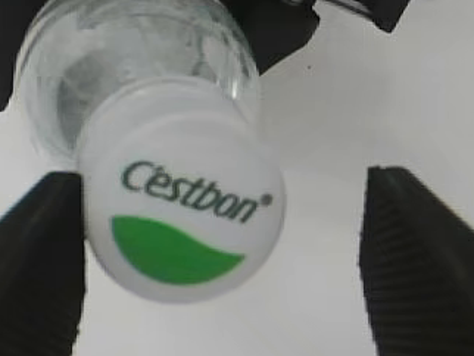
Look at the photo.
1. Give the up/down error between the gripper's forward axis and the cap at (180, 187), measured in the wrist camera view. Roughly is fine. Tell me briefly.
Roughly 0.02 m up.
